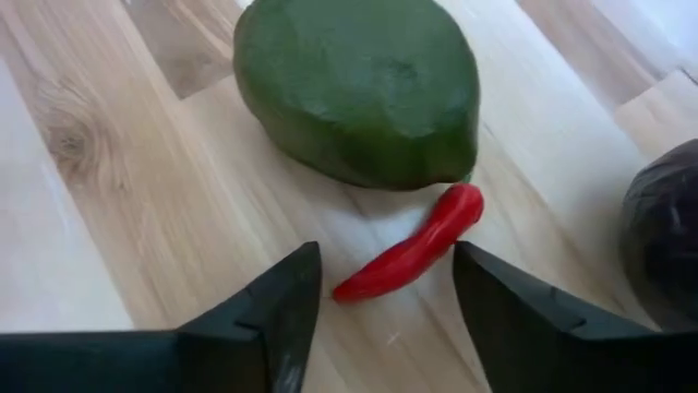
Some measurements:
Tell me the end-effector-frame translation to the green avocado-like fruit.
Left 0.009 m / up 0.051 m / back 0.013 m.
Distance from the end of the fingers to the small red chili, please.
0.010 m.
